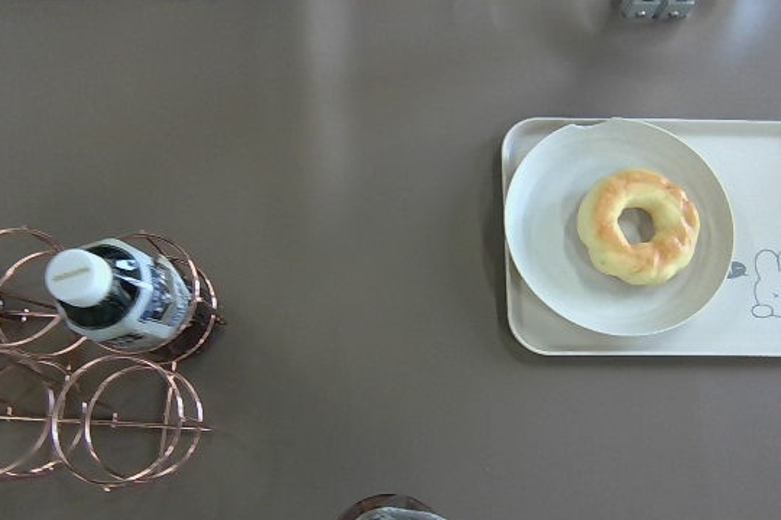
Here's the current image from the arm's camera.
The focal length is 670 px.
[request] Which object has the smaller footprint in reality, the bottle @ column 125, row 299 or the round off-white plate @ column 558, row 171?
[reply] the bottle
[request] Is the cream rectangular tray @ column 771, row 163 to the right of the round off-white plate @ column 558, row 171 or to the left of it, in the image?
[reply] right
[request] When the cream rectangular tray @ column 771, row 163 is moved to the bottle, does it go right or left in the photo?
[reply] left
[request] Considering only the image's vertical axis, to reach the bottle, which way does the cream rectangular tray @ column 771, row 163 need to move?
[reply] down
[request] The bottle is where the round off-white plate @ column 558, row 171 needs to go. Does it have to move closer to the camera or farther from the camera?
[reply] closer
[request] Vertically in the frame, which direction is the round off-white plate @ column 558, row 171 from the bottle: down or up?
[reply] up
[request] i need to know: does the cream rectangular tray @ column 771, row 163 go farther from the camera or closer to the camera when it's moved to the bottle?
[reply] closer
